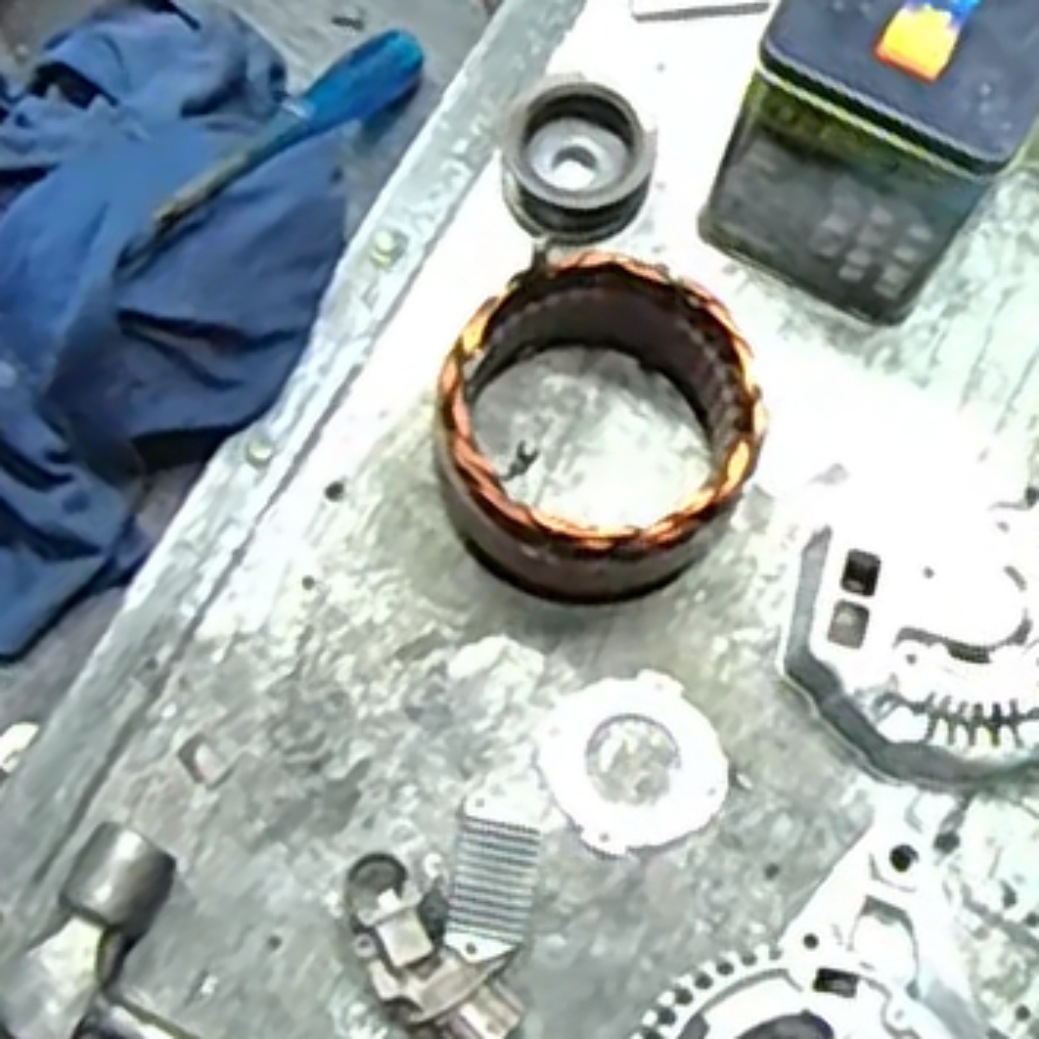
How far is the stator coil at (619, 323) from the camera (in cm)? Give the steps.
Edge pixels: (599, 250), (599, 601)
Actual size ≈ 13.0 cm
Apparent size = 601 − 250 = 351 px
Focal length ≈ 1660 px
Distance = focal length × actual size / apparent size = 1660 × 13.0 / 351 = 61.5 cm
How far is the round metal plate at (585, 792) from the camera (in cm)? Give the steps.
Edge pixels: (590, 684), (675, 842)
Actual size ≈ 6.6 cm
Apparent size = √((675 − 590)² + (842 − 684)²) = 179 px
Distance = focal length × actual size / apparent size = 1660 × 6.6 / 179 = 61.2 cm
